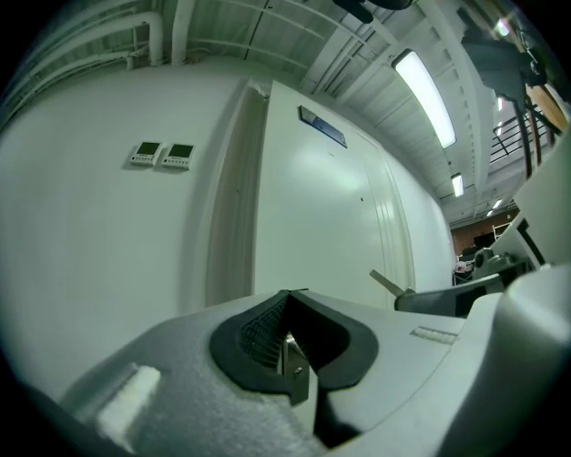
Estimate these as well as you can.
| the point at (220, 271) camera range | 0.287 m |
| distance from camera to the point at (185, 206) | 0.286 m |
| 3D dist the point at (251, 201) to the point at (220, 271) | 0.175 m |
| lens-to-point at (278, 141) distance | 0.358 m |
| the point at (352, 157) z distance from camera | 0.578 m |
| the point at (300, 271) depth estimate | 0.304 m |
